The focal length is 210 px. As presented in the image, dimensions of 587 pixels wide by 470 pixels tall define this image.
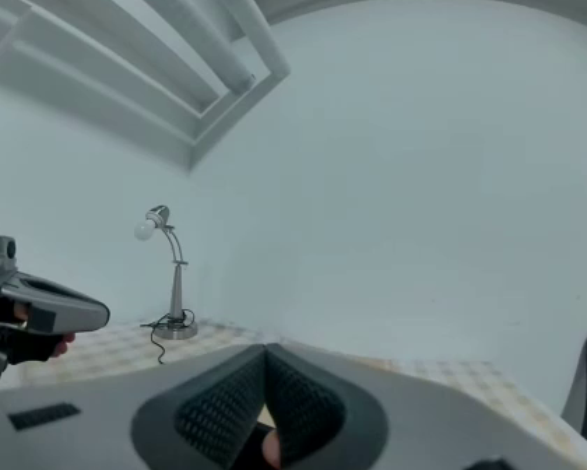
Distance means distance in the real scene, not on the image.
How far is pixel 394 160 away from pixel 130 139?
3.227 ft

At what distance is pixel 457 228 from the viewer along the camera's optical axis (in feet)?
1.800

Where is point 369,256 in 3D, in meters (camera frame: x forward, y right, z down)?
(0.622, 0.229, 0.064)

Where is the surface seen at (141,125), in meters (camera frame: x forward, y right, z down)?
(0.701, -0.628, -0.479)

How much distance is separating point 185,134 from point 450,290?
1258mm

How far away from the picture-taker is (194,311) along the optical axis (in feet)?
2.643

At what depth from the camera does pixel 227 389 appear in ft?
0.216

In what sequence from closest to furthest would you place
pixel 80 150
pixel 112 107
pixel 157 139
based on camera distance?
pixel 80 150, pixel 112 107, pixel 157 139

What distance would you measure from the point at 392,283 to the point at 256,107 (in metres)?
0.894

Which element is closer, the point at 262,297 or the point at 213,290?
the point at 262,297

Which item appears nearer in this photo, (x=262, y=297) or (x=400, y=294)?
(x=400, y=294)

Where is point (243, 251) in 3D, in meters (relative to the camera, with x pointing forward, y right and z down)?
(0.771, -0.185, 0.060)

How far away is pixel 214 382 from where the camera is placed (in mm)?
61

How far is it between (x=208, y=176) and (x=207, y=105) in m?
0.468

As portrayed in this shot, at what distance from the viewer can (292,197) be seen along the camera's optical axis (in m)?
0.737

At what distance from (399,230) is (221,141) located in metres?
0.827

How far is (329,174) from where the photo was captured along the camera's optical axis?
27.75 inches

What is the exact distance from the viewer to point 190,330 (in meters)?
0.596

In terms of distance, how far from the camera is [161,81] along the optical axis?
76.0 cm

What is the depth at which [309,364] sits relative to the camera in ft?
0.259

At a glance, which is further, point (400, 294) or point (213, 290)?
point (213, 290)

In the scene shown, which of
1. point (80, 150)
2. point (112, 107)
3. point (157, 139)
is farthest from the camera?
point (157, 139)

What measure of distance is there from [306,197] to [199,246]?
0.504 m
